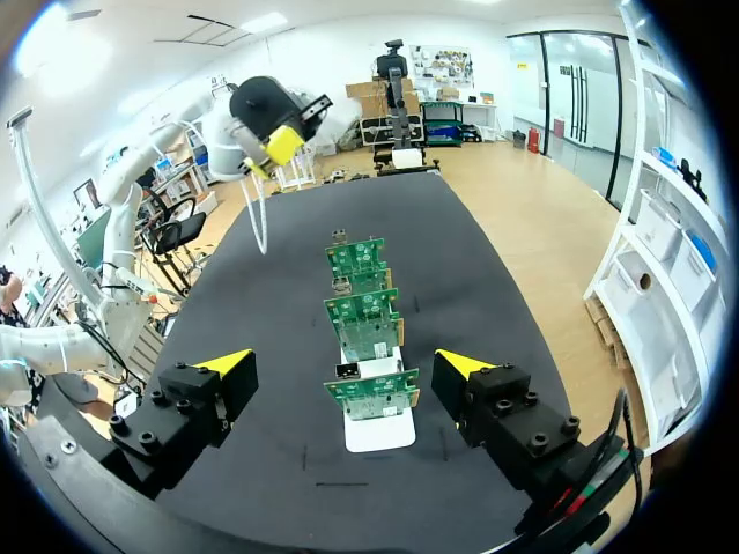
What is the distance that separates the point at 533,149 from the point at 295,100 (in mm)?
4391

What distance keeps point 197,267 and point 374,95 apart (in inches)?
118.53

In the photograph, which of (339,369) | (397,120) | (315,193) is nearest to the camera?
(339,369)

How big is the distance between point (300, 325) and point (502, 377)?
345 mm

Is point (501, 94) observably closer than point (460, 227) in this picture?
No

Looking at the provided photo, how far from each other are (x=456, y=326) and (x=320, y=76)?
390.9 cm

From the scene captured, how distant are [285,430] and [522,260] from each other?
1.629 m

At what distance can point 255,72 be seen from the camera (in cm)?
249.4

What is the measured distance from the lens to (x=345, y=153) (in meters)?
3.247

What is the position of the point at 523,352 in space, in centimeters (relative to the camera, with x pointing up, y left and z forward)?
(-10.5, -21.5, 28.1)

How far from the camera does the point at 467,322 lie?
1.105ft

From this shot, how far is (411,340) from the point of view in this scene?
33.2 cm

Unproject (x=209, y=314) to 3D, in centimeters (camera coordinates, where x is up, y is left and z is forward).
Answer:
(-7.7, 31.9, 41.4)

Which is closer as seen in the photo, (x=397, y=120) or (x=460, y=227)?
(x=460, y=227)

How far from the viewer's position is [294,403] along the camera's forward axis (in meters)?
0.279

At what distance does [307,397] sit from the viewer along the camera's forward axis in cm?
28.5

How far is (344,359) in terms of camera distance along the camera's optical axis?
1.055ft

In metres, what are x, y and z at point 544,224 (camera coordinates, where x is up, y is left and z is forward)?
(0.419, -1.469, 1.633)

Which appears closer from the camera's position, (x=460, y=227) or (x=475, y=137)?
(x=460, y=227)

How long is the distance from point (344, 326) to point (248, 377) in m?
0.148

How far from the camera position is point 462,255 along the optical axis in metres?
0.441

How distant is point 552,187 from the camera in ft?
6.821

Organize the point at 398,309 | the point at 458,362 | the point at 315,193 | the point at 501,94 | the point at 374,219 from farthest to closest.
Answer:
the point at 501,94 > the point at 315,193 > the point at 374,219 > the point at 398,309 > the point at 458,362
